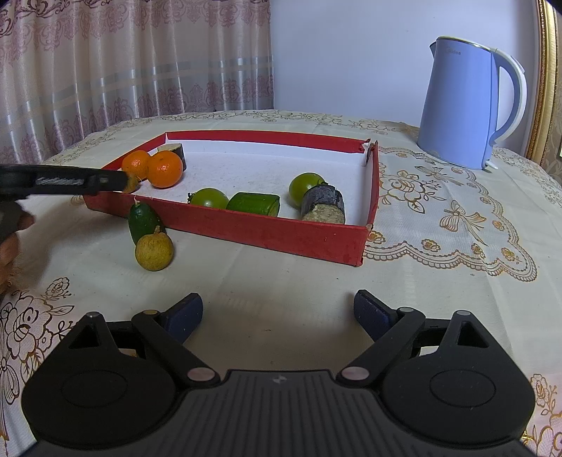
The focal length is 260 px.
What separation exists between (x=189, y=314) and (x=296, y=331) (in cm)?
6.3

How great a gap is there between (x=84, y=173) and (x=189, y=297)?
11.1cm

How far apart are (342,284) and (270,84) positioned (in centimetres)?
135.4

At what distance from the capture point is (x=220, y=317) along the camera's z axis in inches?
5.98

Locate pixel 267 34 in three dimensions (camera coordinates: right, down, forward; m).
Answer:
(-0.064, -1.028, 1.065)

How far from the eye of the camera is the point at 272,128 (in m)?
0.480

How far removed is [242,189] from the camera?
0.910 feet

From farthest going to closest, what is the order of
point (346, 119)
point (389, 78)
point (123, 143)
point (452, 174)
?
point (389, 78) > point (346, 119) > point (123, 143) > point (452, 174)

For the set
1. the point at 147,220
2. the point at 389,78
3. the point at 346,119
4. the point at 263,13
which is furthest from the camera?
the point at 263,13

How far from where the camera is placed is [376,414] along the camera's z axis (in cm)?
4.1

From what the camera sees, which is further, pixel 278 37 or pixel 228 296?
pixel 278 37

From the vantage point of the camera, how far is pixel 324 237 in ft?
0.577

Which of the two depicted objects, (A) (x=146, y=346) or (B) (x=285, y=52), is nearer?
(A) (x=146, y=346)

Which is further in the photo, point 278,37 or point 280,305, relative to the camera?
point 278,37

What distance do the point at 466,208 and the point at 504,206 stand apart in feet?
0.293

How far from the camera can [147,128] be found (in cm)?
56.1

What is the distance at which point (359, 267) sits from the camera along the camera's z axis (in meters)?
0.186

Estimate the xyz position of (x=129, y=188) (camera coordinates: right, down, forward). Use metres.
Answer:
(-0.177, -0.053, 0.272)

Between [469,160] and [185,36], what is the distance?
108.7 cm

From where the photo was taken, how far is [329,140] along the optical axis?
320 millimetres

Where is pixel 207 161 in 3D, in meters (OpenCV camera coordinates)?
(-0.100, -0.099, 0.342)

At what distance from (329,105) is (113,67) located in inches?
38.08

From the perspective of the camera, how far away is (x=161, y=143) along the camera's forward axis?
372 mm
